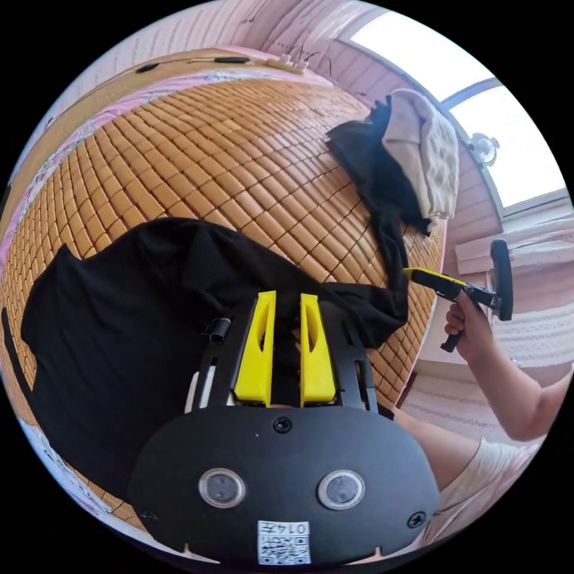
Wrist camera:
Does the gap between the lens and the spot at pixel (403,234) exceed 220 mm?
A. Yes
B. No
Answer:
A.
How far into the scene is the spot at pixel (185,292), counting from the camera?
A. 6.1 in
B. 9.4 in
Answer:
A.
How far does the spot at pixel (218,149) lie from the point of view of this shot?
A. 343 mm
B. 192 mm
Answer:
B.
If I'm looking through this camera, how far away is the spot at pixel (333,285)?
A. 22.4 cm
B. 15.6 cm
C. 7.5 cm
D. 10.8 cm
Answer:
A.
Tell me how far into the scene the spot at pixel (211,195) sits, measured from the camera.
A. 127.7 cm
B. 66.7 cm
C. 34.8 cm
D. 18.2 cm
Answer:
D.
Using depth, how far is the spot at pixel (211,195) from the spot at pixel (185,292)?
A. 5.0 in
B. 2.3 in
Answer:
A.
